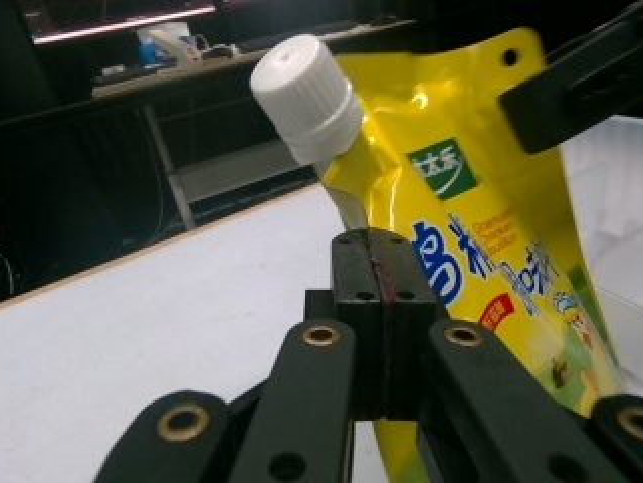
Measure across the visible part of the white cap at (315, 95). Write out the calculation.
Actual size ≈ 1.8 cm
Edges: (273, 122), (344, 77)
Apparent size = sqrt((344 - 273)^2 + (122 - 77)^2) = 84 px
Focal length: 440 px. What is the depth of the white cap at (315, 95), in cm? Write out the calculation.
Distance from the camera = focal length * actual size / apparent size = 440 * 1.8 / 84 = 9.4 cm
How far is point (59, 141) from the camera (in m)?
1.46
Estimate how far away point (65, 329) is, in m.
0.37
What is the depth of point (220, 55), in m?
1.29
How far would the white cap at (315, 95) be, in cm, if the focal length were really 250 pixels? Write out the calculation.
Distance from the camera = focal length * actual size / apparent size = 250 * 1.8 / 84 = 5.4 cm
